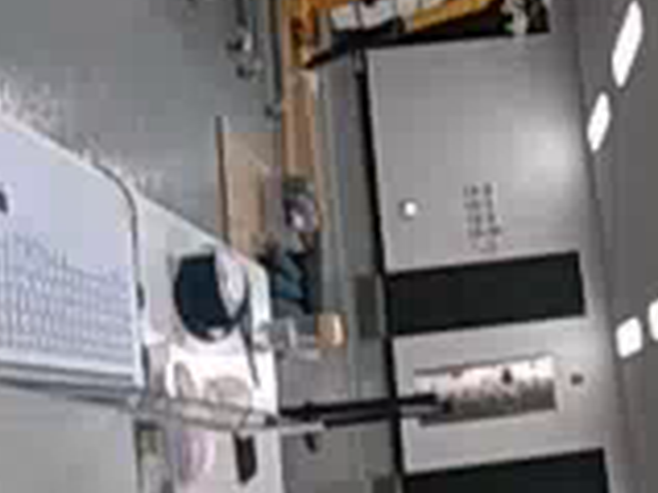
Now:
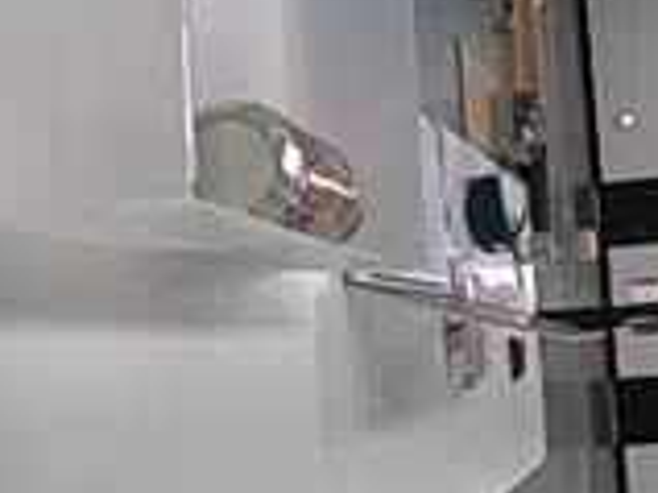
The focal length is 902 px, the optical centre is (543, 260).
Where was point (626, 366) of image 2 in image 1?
[414, 460]
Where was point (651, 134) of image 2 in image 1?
[435, 223]
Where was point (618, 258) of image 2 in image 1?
[403, 349]
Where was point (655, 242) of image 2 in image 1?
[441, 331]
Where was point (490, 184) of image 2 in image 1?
[204, 264]
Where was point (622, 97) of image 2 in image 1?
[406, 186]
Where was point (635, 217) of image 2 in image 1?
[419, 306]
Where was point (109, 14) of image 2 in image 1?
out of view
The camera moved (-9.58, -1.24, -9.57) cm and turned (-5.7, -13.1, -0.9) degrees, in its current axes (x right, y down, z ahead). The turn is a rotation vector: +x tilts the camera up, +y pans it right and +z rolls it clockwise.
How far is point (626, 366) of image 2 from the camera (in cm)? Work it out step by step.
In image 1: (414, 460)
Lens distortion: small
Without the rotation = (414, 460) rotated by (5.7, 13.1, 0.9) degrees = (620, 366)
Disparity in x = 620 − 626 = -6 px, too small to triangulate
Estimated depth ≈ 1034.8 cm
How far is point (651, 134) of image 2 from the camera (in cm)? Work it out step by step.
In image 1: (435, 223)
Lens distortion: small
Without the rotation = (435, 223) rotated by (5.7, 13.1, 0.9) degrees = (644, 132)
Disparity in x = 644 − 651 = -7 px, too small to triangulate
Estimated depth ≈ 1029.2 cm
